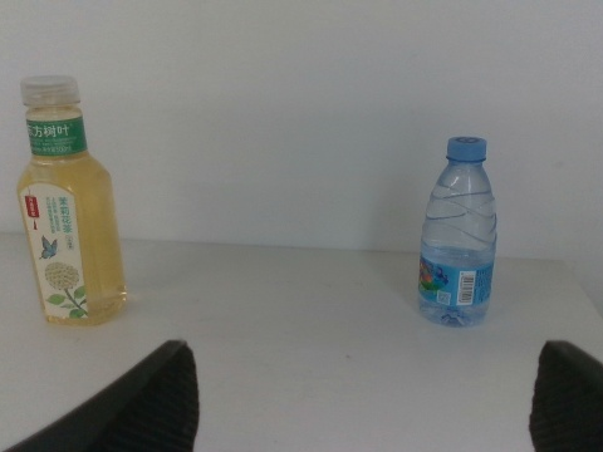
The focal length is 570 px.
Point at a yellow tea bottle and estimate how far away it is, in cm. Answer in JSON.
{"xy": [67, 207], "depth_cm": 44.6}
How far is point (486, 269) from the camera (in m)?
0.488
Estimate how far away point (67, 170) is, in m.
0.443
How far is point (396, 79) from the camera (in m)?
0.590
